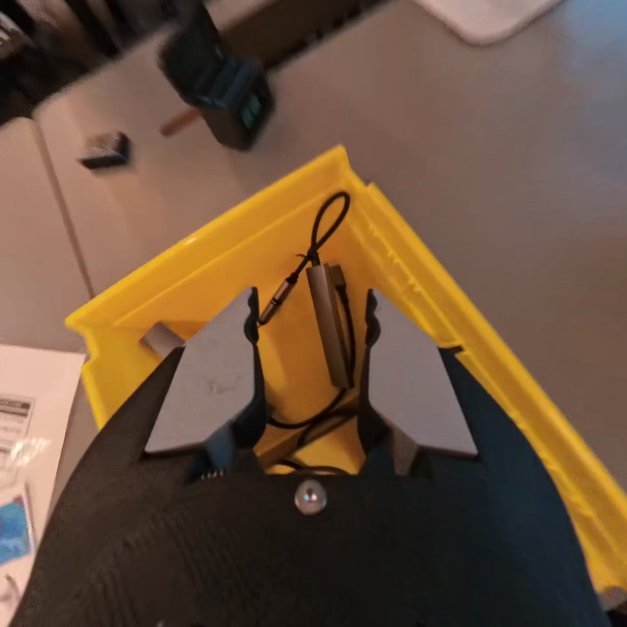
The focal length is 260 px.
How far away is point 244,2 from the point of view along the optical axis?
0.358m

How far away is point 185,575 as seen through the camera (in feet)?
0.134

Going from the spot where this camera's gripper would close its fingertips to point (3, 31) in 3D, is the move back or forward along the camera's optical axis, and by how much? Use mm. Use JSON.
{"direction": "forward", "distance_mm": 1303}

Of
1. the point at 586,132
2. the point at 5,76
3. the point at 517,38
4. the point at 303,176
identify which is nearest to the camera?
the point at 303,176

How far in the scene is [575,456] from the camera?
0.121 meters

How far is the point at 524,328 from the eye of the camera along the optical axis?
223mm

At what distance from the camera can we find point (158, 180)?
31.7 cm

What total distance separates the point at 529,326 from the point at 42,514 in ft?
1.584

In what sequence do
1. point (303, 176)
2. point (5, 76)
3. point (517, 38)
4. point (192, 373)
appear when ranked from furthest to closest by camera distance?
1. point (5, 76)
2. point (517, 38)
3. point (303, 176)
4. point (192, 373)

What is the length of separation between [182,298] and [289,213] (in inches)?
4.24

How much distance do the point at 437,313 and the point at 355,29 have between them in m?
0.379

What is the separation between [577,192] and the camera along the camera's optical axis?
0.239 metres

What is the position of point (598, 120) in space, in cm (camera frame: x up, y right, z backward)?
(18.3, 27.0, -25.0)

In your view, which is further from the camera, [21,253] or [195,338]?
[21,253]

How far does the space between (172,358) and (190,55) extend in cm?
31.5

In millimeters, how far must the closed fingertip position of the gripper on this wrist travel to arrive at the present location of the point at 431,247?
157

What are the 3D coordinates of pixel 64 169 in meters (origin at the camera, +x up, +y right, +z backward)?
(0.187, -0.325, -0.343)

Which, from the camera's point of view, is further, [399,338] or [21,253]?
[21,253]

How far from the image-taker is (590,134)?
248 millimetres

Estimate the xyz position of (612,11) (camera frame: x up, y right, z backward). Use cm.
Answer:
(31.0, 30.7, -27.0)

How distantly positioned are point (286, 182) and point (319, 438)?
0.202 metres

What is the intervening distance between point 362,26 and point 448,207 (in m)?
0.260

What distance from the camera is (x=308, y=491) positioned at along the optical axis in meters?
0.052

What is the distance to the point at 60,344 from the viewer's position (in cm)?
29.0

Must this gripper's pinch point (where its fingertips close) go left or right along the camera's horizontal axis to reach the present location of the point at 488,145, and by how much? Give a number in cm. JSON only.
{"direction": "right", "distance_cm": 17.5}

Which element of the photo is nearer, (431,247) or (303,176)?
(303,176)

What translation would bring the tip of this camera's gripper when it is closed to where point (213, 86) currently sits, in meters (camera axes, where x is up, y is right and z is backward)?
(0.213, -0.100, -0.111)
